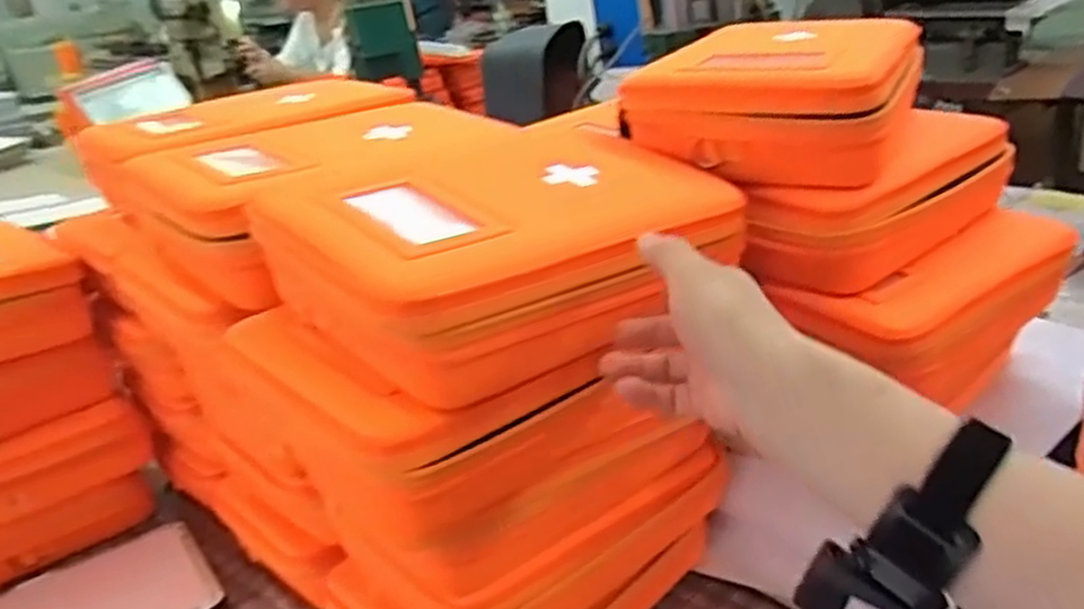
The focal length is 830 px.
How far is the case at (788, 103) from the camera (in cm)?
61.2
